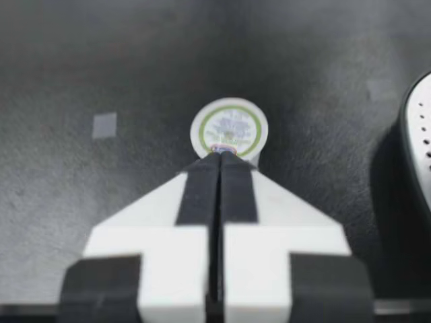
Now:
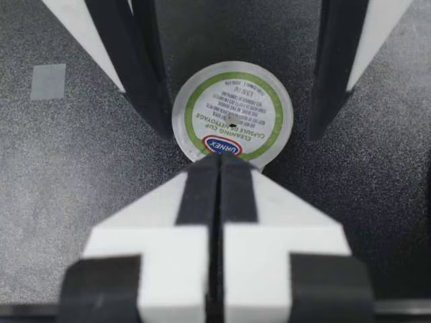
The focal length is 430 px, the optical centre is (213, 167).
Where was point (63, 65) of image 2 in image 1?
[114, 114]
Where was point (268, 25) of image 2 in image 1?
[253, 79]
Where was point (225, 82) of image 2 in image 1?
[224, 111]
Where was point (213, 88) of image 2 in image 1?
[216, 115]
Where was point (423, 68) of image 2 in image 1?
[362, 100]
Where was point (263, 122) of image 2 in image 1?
[249, 134]
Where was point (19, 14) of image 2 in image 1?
[82, 83]
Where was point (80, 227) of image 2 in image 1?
hidden
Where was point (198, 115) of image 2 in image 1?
[207, 133]
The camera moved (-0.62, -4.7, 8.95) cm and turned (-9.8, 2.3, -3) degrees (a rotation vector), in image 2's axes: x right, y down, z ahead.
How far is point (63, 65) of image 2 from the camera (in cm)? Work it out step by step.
Match in image 1: (114, 114)
Lens distortion: small
Corrected for the turn = (114, 114) rotated by (9.8, -2.3, 3) degrees = (97, 30)
Shift in y = 30 - 65 = -35 px
Pixels from centre = 30 - 167 = -137 px
Depth = (focal length * move down - pixels from centre * move ahead) / shift = (430 * (-4.7) - (-137) * 8.95) / (-35) = (-2021 - (-1226.15)) / (-35) = -794.85 / (-35) = 22.7 cm
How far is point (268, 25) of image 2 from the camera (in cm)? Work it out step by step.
Match in image 1: (253, 79)
Lens distortion: small
Corrected for the turn = (253, 79) rotated by (9.8, -2.3, 3) degrees = (244, 1)
Shift in x = 244 - 268 = -24 px
Pixels from centre = 244 - 213 = 31 px
Depth = (focal length * move right - pixels from centre * move ahead) / shift = (430 * (-0.62) - 31 * 8.95) / (-24) = (-266.6 - 277.45) / (-24) = -544.05 / (-24) = 22.7 cm
